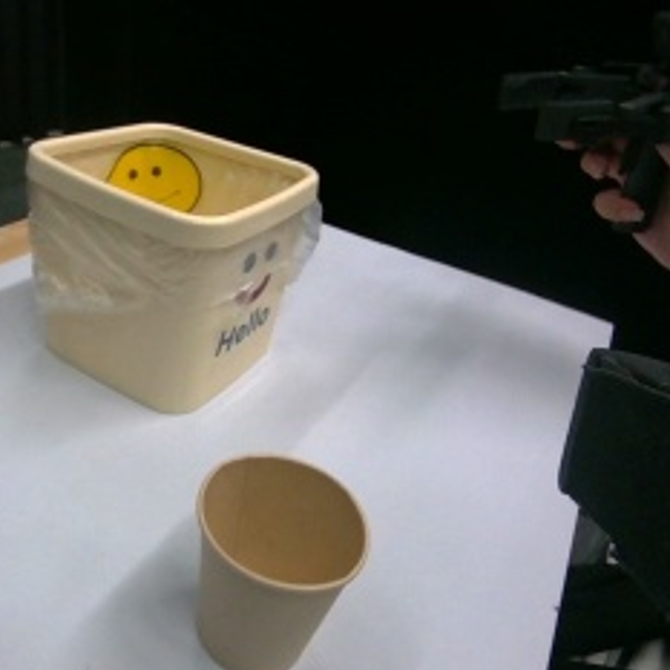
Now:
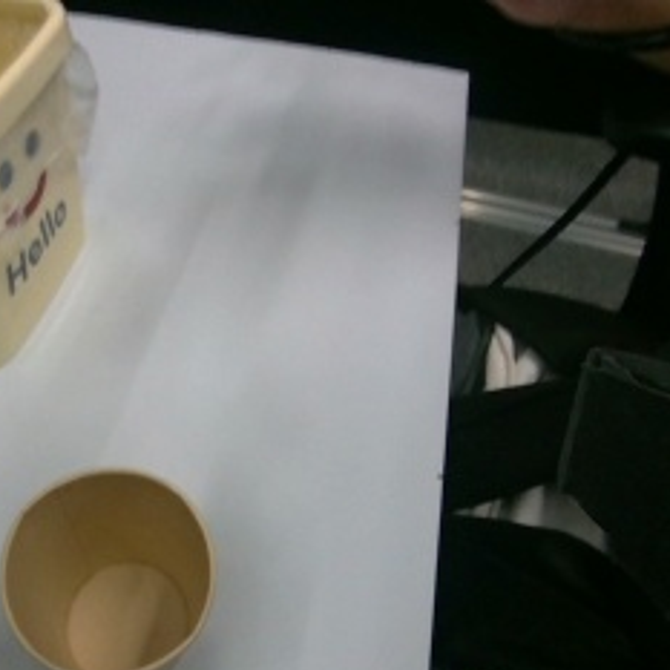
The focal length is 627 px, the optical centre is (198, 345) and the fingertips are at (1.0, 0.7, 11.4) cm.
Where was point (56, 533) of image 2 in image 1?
[231, 503]
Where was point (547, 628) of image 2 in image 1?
out of view
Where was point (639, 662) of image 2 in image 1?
out of view
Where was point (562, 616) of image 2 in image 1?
out of view
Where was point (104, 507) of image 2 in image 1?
[272, 500]
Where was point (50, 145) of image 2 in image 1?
[281, 256]
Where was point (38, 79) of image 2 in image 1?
[294, 207]
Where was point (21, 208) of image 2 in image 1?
[249, 292]
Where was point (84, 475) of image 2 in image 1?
[271, 456]
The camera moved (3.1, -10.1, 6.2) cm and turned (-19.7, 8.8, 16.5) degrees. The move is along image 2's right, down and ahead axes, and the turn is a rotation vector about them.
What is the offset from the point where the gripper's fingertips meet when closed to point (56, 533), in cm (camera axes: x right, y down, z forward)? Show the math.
Match in image 1: (231, 503)
Lens distortion: small
With the camera's turn undone = (231, 503) rotated by (19.7, -8.8, -16.5) degrees = (147, 285)
Parallax in y = 285 - 533 = -248 px
Pixels from centre = 285 - 345 = -60 px
Depth = (focal length * move down - pixels from centre * move ahead) / parallax = (627 * (-10.1) - (-60) * 6.2) / (-248) = (-6332.7 - (-372)) / (-248) = -5960.7 / (-248) = 24.0 cm
Right of the camera = (x - centre x) * depth / focal length = (56 - 198) * 24.0 / 627 = -5.4 cm
Down from the camera = (y - centre y) * depth / focal length = (533 - 345) * 24.0 / 627 = 7.2 cm
Offset = (right, down, depth) - fingertips = (-5.4, 7.2, 24.0) - (1.0, 0.7, 11.4) = (-6.4, 6.5, 12.6) cm
If I closed now, would that point be between the fingertips? no
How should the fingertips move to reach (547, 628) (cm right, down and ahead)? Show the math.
Match in image 1: out of view, so can't triangulate
Estimated depth: about 26.8 cm
Right of the camera: about 15.1 cm
Down from the camera: about 12.2 cm
Offset = (right, down, depth) - fingertips = (15.1, 12.2, 26.8) - (1.0, 0.7, 11.4) = (14.1, 11.5, 15.4) cm
If I closed now, would that point be between the fingertips? no
